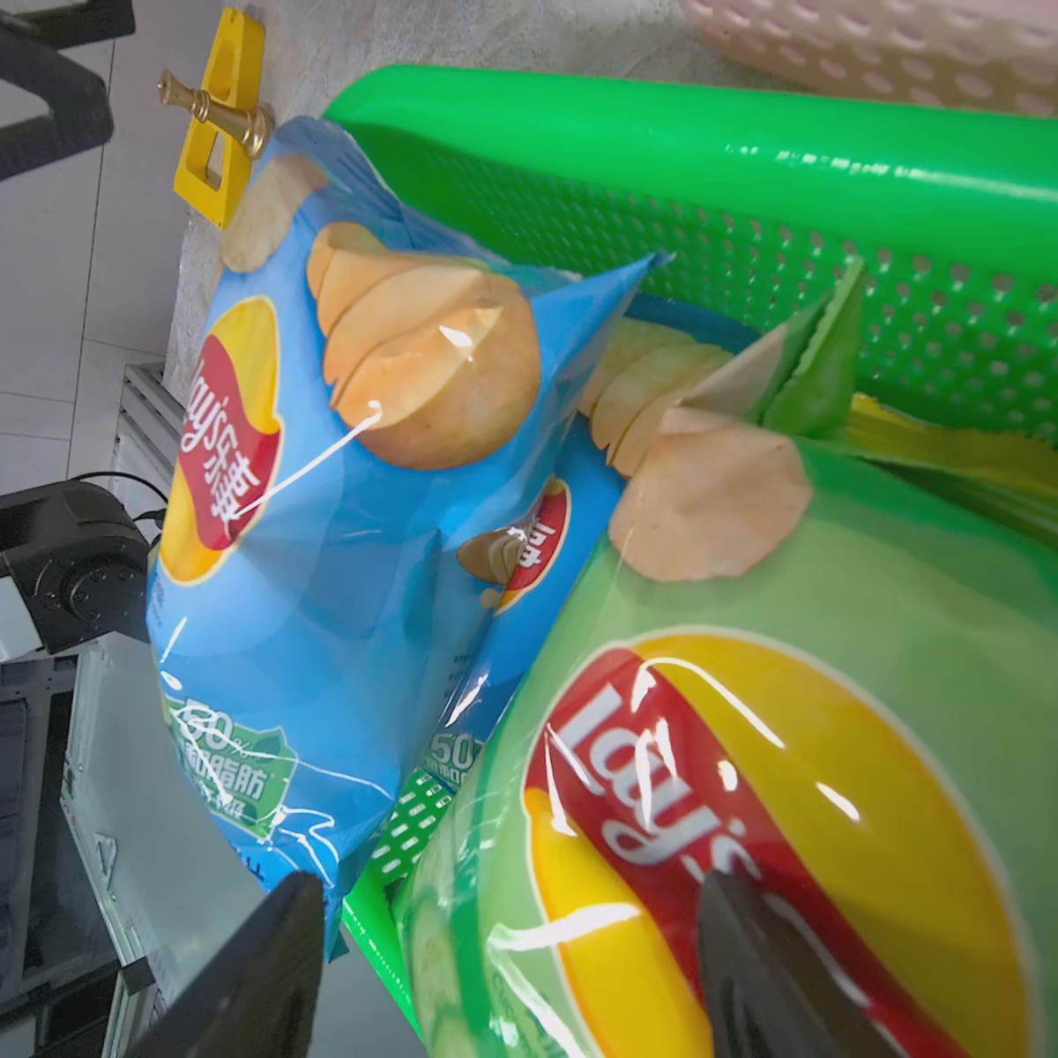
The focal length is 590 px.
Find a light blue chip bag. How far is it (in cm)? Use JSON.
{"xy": [398, 361], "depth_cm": 13.2}
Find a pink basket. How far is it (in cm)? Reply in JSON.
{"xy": [997, 49], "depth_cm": 12.6}
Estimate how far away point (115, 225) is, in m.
0.53
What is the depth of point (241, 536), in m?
0.16
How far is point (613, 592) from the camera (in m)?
0.11
